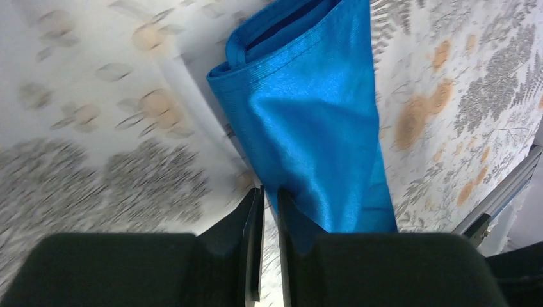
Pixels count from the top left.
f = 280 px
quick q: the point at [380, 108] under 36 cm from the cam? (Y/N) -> Y
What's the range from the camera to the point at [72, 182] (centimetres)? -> 10.1
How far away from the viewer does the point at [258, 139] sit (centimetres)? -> 12.5
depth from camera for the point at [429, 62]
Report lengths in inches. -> 8.1
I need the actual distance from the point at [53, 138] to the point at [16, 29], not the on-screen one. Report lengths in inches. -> 1.3
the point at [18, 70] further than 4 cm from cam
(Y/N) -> Y
